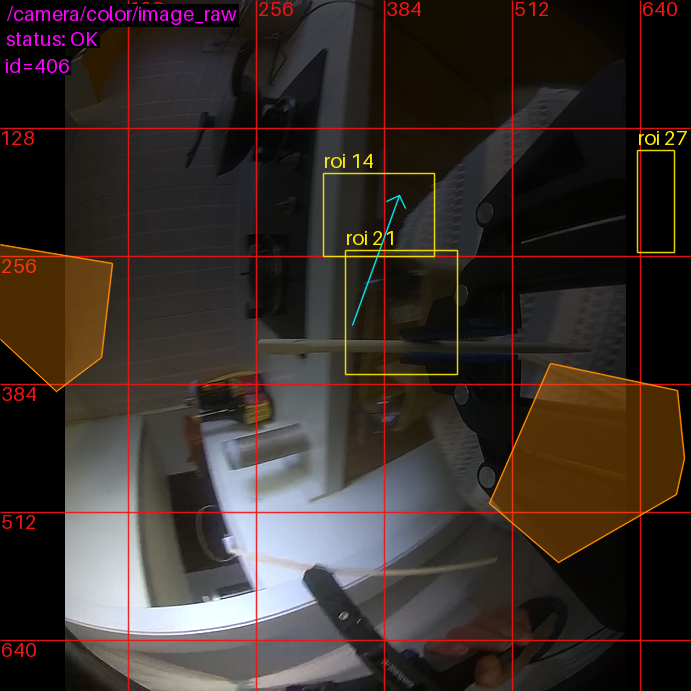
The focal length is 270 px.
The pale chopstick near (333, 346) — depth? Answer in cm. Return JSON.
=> {"value_cm": 12.3}
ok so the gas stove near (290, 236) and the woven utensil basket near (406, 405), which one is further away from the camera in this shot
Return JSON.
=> {"value": "gas stove"}
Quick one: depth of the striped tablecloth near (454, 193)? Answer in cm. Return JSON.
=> {"value_cm": 30.0}
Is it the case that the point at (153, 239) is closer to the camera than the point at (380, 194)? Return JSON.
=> {"value": false}
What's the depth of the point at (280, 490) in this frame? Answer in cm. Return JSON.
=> {"value_cm": 58.9}
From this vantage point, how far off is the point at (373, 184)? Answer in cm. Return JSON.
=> {"value_cm": 39.5}
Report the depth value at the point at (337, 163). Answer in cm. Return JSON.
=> {"value_cm": 34.5}
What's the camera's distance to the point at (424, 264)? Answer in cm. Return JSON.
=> {"value_cm": 21.4}
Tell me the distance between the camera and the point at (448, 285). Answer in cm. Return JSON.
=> {"value_cm": 23.6}
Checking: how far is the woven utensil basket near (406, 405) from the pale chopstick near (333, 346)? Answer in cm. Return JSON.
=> {"value_cm": 17.0}
